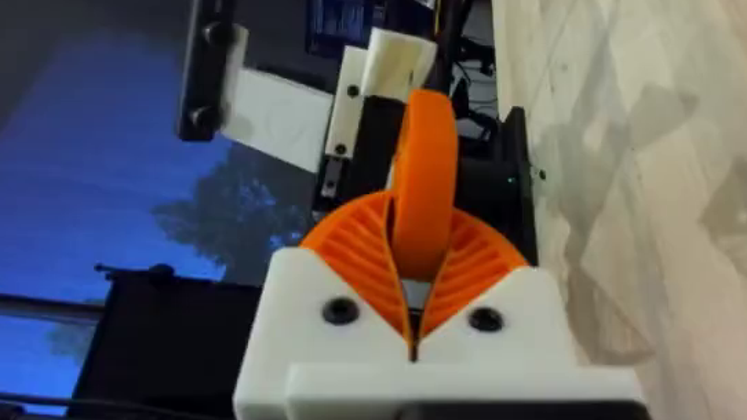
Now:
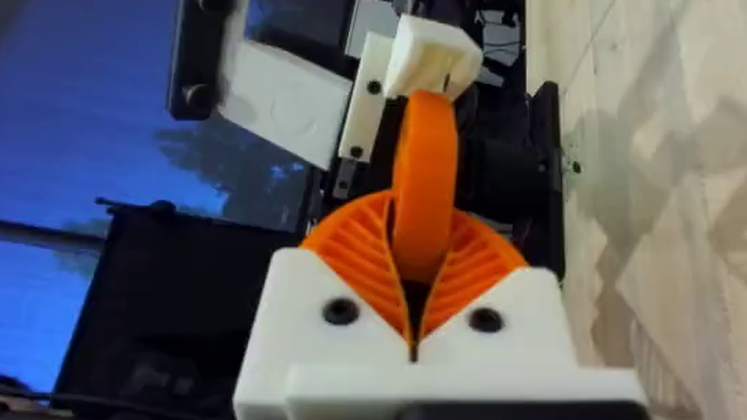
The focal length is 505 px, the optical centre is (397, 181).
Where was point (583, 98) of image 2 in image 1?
[544, 116]
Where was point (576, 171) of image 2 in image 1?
[543, 178]
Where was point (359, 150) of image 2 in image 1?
[342, 147]
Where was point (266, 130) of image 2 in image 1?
[265, 141]
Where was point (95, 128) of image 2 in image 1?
[96, 198]
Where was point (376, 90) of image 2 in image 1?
[355, 93]
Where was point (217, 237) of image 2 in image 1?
[215, 299]
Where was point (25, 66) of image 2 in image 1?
[30, 142]
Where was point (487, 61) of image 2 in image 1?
[473, 116]
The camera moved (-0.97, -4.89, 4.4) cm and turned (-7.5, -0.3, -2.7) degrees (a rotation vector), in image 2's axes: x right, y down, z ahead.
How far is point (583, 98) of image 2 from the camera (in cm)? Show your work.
Same point in image 1: (544, 116)
Lens distortion: small
Without the rotation = (544, 116) rotated by (7.5, 0.3, 2.7) degrees = (555, 54)
Disparity in y = 54 - 98 = -44 px
Pixels from centre = 54 - 181 = -127 px
Depth = (focal length * move down - pixels from centre * move ahead) / disparity = (505 * (-4.89) - (-127) * 4.4) / (-44) = (-2469.45 - (-558.8)) / (-44) = -1910.65 / (-44) = 43.4 cm
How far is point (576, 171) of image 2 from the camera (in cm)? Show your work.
Same point in image 1: (543, 178)
Lens distortion: small
Without the rotation = (543, 178) rotated by (7.5, 0.3, 2.7) degrees = (549, 118)
Disparity in y = 118 - 171 = -53 px
Pixels from centre = 118 - 181 = -63 px
Depth = (focal length * move down - pixels from centre * move ahead) / disparity = (505 * (-4.89) - (-63) * 4.4) / (-53) = (-2469.45 - (-277.2)) / (-53) = -2192.25 / (-53) = 41.4 cm
